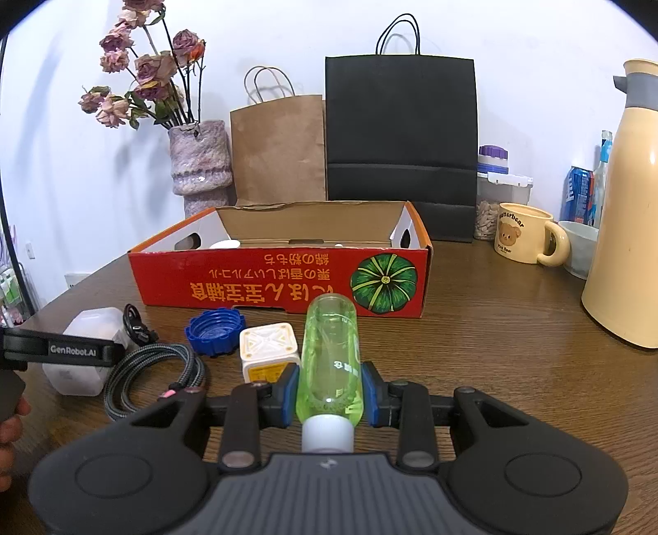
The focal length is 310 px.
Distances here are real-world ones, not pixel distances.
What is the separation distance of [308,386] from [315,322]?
43mm

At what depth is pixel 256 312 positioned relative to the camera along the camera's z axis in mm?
304

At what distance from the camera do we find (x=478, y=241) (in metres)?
0.49

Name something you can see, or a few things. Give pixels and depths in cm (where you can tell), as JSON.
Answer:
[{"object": "white plug adapter", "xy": [269, 350], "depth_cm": 20.0}, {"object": "braided grey cable", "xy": [152, 371]}, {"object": "blue lid", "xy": [214, 329], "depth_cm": 25.4}, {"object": "mug", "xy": [522, 233], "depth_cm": 38.7}, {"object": "green transparent bottle", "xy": [329, 358]}, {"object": "red cardboard box", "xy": [284, 280], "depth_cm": 28.3}]

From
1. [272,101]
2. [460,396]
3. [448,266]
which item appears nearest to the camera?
[460,396]

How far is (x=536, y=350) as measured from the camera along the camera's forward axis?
0.742ft

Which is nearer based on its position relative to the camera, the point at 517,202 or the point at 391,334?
the point at 391,334

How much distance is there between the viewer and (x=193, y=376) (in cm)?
20.5

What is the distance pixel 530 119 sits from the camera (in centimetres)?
45.0

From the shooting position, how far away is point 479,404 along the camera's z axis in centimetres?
8.0

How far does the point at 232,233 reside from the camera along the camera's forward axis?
51.5 cm

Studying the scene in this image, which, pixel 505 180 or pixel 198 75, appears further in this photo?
pixel 198 75

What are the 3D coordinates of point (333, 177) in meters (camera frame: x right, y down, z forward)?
(0.004, -0.203, 0.496)

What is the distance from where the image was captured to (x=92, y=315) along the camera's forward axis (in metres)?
0.23

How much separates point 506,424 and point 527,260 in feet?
1.40

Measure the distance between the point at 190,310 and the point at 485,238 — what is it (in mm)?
486

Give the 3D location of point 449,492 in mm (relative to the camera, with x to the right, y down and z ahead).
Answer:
(22, 36, 45)

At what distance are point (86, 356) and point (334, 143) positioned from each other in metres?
0.47
